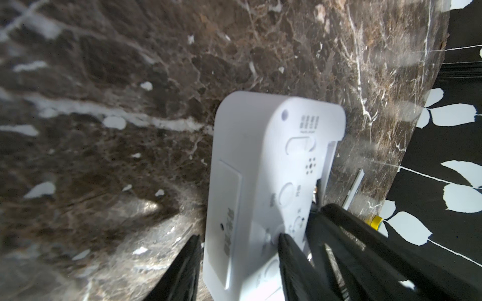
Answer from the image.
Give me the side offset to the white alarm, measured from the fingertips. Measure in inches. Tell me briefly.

Best guess: 0.7 inches right.

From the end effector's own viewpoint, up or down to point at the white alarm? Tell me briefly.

In the picture, up.

